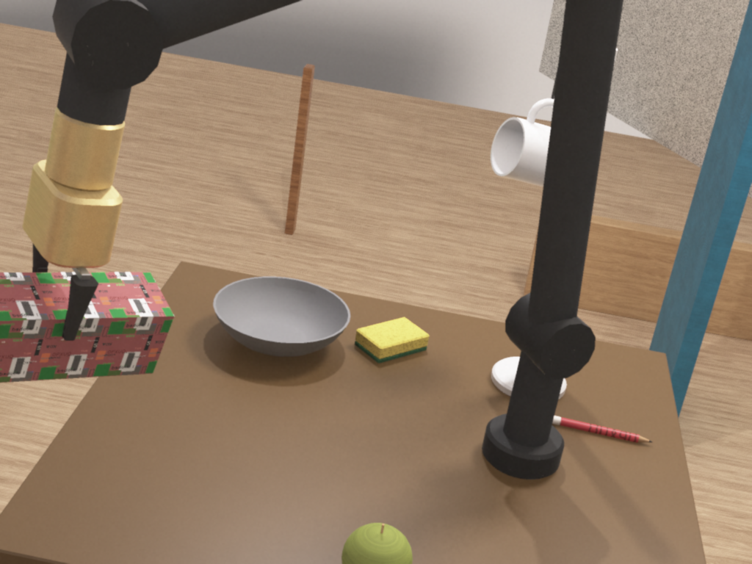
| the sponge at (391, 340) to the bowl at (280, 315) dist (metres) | 0.17 |
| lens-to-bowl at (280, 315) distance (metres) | 1.56 |
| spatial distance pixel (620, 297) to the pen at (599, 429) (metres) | 2.48 |
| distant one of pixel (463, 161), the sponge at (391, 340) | pixel (463, 161) |
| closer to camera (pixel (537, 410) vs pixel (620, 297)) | pixel (537, 410) |
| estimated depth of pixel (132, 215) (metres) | 4.04 |
